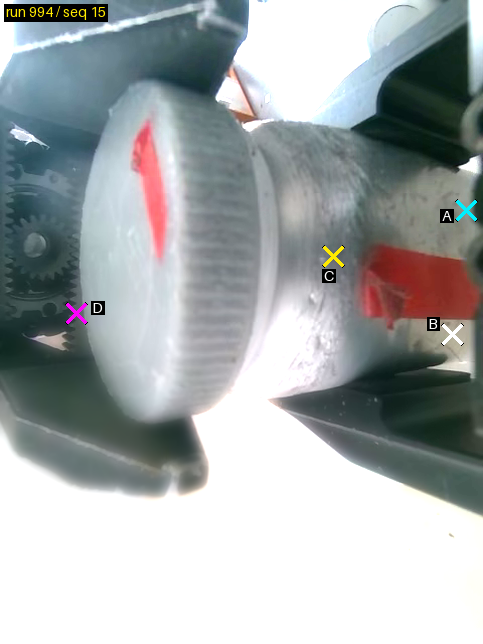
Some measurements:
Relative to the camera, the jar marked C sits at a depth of 5.4 cm.
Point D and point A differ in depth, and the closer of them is point A.
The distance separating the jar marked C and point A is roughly 3.0 cm.
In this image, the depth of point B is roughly 6.8 cm.
